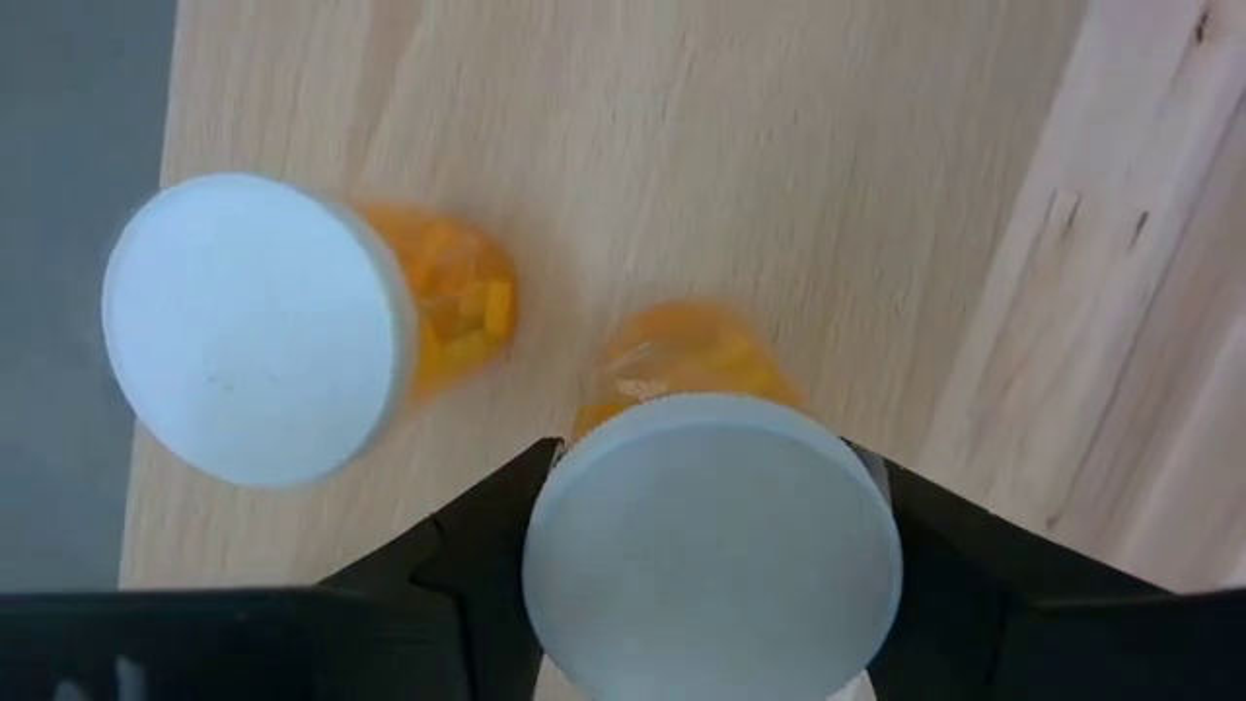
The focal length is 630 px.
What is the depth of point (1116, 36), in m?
0.249
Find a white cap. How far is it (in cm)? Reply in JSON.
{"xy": [711, 552], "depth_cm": 7.0}
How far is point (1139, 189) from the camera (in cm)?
25.7
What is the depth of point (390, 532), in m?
0.167
